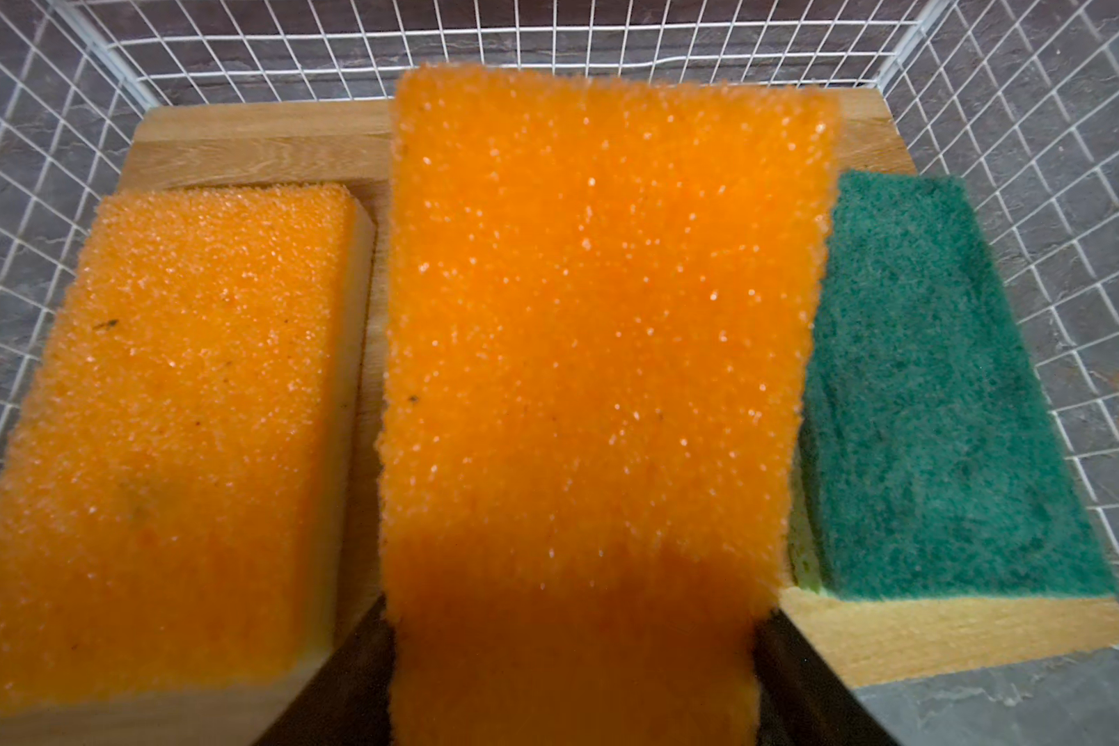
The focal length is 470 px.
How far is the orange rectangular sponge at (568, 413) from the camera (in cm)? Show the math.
True size ≈ 5.8 cm
Edges: (386, 404), (797, 425)
Size in pixels = √((797 − 386)² + (425 − 404)²) = 412 px
Distance = focal length × true size ÷ size in pixels = 470 × 5.8 ÷ 412 = 6.6 cm
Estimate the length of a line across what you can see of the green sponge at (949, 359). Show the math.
True size ≈ 11.8 cm
Edges: (946, 178), (953, 595)
Size in pixels = √((953 − 946)² + (595 − 178)²) = 417 px
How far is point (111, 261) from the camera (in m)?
0.13
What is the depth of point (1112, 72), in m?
0.12
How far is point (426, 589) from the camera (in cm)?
6.7
